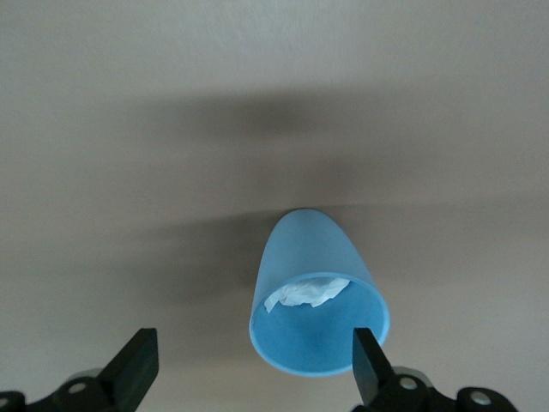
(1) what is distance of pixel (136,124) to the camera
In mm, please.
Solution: 237 mm
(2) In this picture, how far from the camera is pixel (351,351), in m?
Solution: 0.211 m
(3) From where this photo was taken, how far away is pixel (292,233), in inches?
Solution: 8.8 in
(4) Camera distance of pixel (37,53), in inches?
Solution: 8.5 in
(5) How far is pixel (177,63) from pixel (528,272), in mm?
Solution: 342 mm
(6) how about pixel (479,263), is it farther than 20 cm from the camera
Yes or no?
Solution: yes
